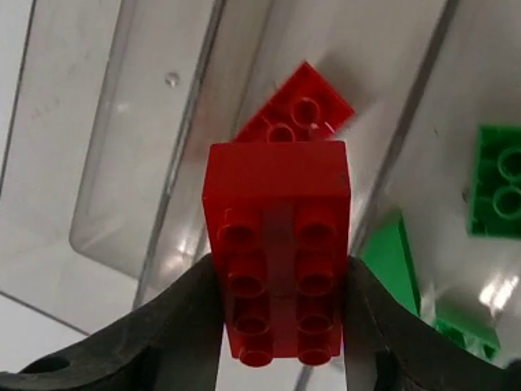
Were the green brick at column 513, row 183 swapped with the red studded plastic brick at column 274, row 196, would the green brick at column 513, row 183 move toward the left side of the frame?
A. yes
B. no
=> A
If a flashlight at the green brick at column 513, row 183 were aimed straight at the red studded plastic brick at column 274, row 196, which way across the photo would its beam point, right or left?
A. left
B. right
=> A
